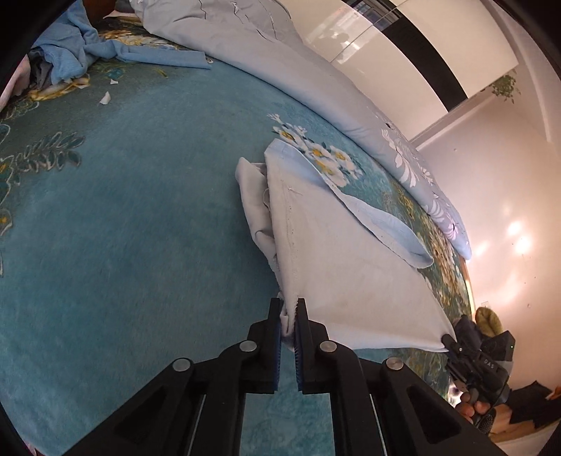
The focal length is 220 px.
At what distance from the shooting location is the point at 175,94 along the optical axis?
22.4 centimetres

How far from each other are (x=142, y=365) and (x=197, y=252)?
0.326 feet

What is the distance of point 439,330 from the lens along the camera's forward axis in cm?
25.1

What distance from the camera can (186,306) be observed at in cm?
14.2

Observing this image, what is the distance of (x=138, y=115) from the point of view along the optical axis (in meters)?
0.176

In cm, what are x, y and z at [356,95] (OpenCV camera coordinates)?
(28.2, -59.3, 65.5)

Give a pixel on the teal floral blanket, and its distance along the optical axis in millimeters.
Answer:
(123, 210), 137 millimeters

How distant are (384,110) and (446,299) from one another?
169.2 centimetres

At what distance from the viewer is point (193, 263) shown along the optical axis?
0.523 feet

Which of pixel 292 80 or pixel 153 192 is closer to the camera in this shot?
pixel 153 192

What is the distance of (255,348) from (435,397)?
0.223 ft

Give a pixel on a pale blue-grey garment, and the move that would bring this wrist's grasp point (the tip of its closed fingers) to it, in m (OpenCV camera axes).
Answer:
(337, 253), offset (0.050, -0.029, 0.068)

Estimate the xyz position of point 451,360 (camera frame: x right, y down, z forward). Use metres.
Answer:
(0.277, 0.188, 0.237)

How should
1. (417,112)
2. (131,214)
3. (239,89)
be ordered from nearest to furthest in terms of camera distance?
(131,214)
(239,89)
(417,112)

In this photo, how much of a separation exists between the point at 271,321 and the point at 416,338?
22.8cm

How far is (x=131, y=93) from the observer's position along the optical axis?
179mm

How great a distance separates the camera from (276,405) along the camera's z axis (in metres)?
0.143

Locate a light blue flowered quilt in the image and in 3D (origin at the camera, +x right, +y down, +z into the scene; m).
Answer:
(316, 81), at (0.086, -0.446, 0.448)

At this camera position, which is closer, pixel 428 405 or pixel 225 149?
pixel 428 405

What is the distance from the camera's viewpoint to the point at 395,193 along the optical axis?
0.532 metres
